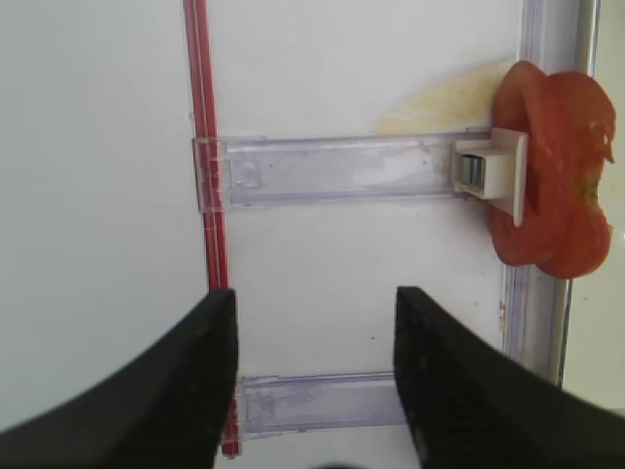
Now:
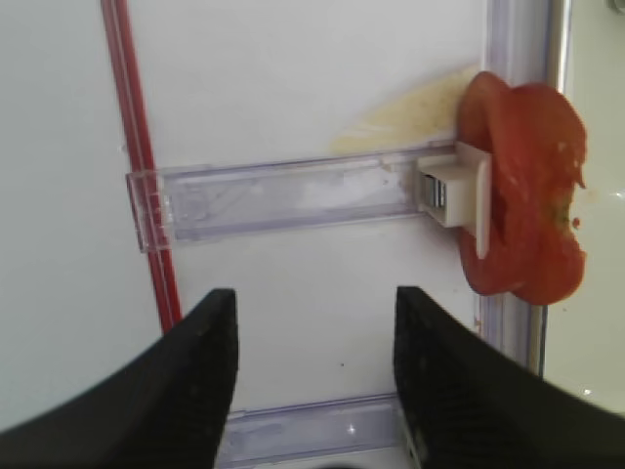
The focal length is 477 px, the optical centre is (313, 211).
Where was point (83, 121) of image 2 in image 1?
[158, 90]
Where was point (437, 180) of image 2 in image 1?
[475, 157]
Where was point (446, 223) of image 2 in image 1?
[484, 195]
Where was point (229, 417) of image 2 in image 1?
[262, 381]
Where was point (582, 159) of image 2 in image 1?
[611, 136]
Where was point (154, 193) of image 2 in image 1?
[214, 159]
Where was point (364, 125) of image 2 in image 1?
[408, 109]
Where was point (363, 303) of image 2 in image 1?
[396, 278]
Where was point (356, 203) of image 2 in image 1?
[396, 182]
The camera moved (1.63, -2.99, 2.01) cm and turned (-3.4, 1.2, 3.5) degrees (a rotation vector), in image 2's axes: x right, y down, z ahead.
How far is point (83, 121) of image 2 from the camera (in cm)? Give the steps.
Same point in image 1: (158, 90)
Lens distortion: small
With the camera's turn undone = (158, 90) rotated by (3.4, -1.2, -3.5) degrees = (136, 69)
Shift in x = 136 - 83 = 53 px
Pixels from centre = 136 - 313 = -177 px
Depth = (focal length * move right - pixels from centre * move ahead) / shift = (477 * 1.63 - (-177) * 2.01) / 53 = (777.51 - (-355.77)) / 53 = 1133.28 / 53 = 21.4 cm
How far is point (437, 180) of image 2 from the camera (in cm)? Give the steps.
Same point in image 1: (475, 157)
Lens distortion: small
With the camera's turn undone = (475, 157) rotated by (3.4, -1.2, -3.5) degrees = (461, 119)
Shift in y = 119 - 180 = -61 px
Pixels from centre = 119 - 211 = -92 px
Depth = (focal length * move down - pixels from centre * move ahead) / shift = (477 * (-2.99) - (-92) * 2.01) / (-61) = (-1426.23 - (-184.92)) / (-61) = -1241.31 / (-61) = 20.3 cm
